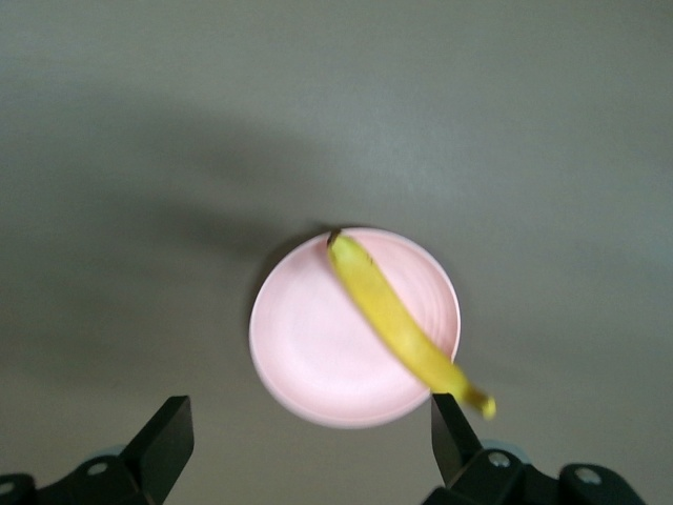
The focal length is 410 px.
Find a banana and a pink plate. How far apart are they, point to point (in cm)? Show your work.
Banana: pixel (394, 327), depth: about 37.2 cm
Pink plate: pixel (306, 348), depth: about 39.9 cm
Difference in the image plane: about 8.7 cm
Depth difference = 39.9 - 37.2 = 2.7 cm
Straight-line distance = sqrt(difference in the image plane^2 + depth difference^2) = sqrt(8.7^2 + 2.7^2) = 9.1 cm
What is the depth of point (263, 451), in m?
0.432
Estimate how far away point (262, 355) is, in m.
0.386
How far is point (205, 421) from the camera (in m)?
0.419
